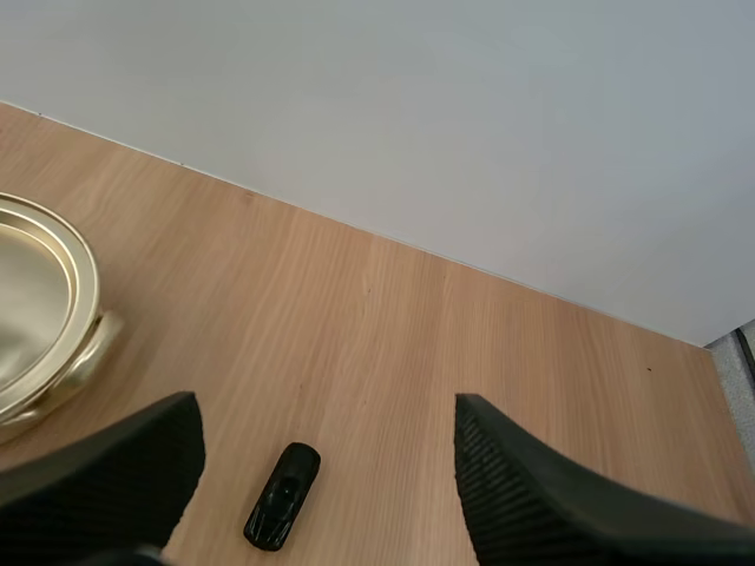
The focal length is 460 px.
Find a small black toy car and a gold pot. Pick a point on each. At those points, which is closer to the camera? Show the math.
Small black toy car: at (278, 504), depth: about 29.0 cm
Gold pot: at (56, 333), depth: about 26.2 cm
Comparison: 26.2 < 29.0
Answer: gold pot
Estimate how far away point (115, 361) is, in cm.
32.8
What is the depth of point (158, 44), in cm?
35.8
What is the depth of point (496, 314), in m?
0.460
